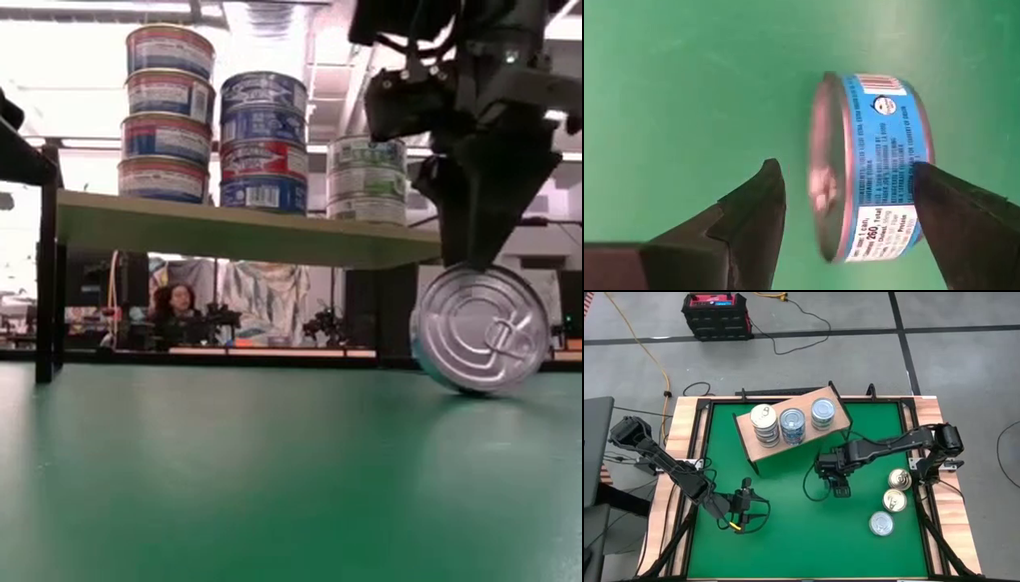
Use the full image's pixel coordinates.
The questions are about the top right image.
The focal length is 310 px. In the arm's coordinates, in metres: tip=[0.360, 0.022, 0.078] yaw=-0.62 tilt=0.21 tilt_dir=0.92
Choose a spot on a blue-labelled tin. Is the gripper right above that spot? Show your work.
Blue-labelled tin: pixel (870, 165)
Where the gripper would land: (854, 176)
Gap right in the image ≈ 0.004 m
Gap up in the image ≈ 0.007 m
Image right, in the arm's axes = (cos(yaw), sin(yaw)) = (cos(-0.62), sin(-0.62)) = (0.814, -0.581)
Image up, in the arm's axes = (-sin(yaw), cos(yaw)) = (0.581, 0.814)
Move = gap right * image right + gap up * image up = 0.004 * (0.814, -0.581) + 0.007 * (0.581, 0.814) = (0.007, 0.003) m
New position = tip + move = (0.360, 0.022) + (0.007, 0.003) = (0.367, 0.025) m
Distance to move = sqrt(0.007^2 + 0.003^2) = 0.008 m
Lined up (within 0.02 m)? 0.008 < 0.02, so yes
